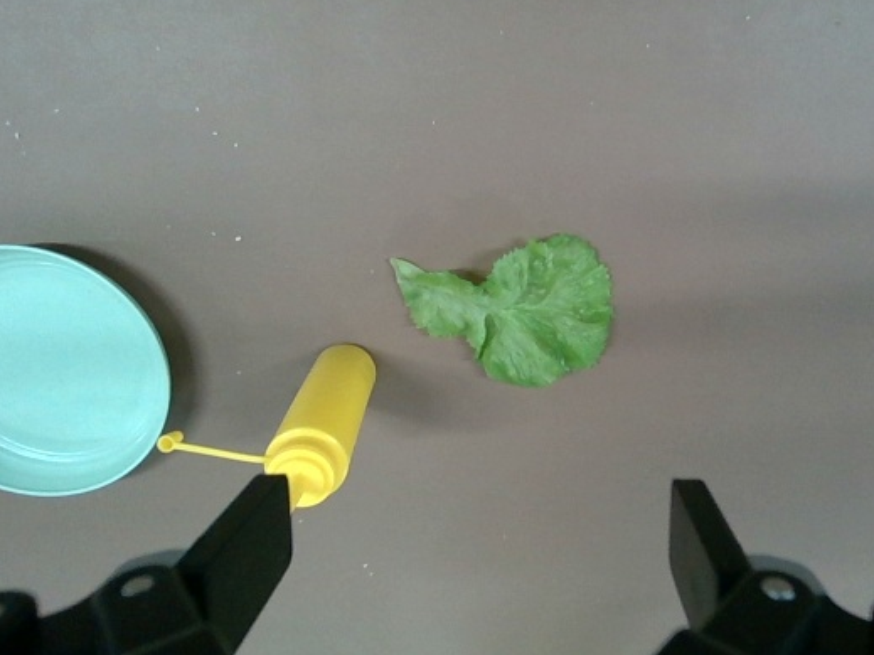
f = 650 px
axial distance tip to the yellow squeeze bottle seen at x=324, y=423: 8.8 inches
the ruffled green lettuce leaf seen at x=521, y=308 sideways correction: Right: 0.3 inches
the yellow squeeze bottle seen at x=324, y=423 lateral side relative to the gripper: Left
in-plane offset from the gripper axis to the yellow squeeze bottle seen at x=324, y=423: Left: 4.4 inches / down: 2.7 inches
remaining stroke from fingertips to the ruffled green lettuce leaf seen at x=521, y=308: 12.7 inches
